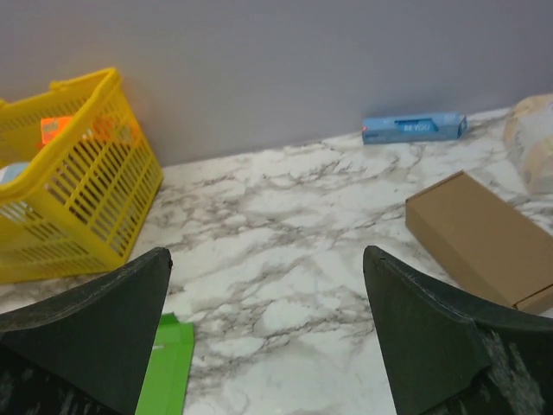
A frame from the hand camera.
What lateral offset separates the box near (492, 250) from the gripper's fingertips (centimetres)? Approximately 24.3 cm to the right.
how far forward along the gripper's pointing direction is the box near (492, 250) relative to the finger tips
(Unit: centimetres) 12.1 cm ahead.
